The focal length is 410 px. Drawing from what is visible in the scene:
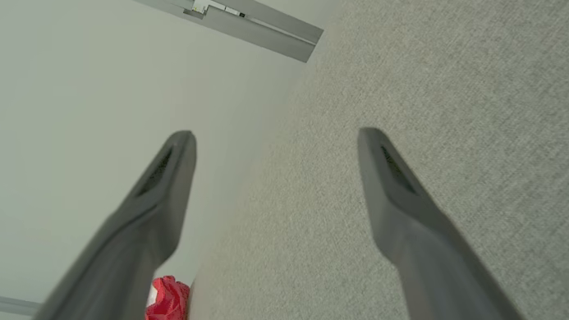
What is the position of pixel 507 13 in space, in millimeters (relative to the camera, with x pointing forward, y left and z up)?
(198, -110, 72)

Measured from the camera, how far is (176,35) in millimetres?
706

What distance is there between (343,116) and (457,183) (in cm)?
12.8

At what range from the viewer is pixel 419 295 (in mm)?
77

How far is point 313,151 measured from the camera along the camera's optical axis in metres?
0.35

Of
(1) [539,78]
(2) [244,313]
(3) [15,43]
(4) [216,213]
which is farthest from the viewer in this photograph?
(4) [216,213]

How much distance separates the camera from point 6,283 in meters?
1.04

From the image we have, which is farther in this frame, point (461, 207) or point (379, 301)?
point (379, 301)

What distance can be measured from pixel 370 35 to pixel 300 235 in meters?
0.17

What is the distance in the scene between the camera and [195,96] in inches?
31.09

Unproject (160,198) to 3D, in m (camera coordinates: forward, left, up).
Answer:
(0.085, 0.026, -0.008)

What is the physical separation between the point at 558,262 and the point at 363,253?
0.373 feet

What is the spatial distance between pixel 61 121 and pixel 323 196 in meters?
0.67

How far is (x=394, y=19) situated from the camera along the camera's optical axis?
0.947 ft

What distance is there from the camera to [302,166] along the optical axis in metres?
0.36

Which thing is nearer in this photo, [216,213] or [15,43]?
[15,43]

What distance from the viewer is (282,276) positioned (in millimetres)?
346

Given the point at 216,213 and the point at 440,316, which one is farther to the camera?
the point at 216,213

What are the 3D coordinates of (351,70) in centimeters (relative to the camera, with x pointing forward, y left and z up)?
(32.8, -5.4, 7.3)

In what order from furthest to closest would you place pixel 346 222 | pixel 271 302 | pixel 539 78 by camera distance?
pixel 271 302, pixel 346 222, pixel 539 78

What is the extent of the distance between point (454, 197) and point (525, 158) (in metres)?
0.04

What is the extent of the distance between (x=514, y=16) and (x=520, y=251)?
0.11m

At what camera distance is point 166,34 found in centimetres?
70.2
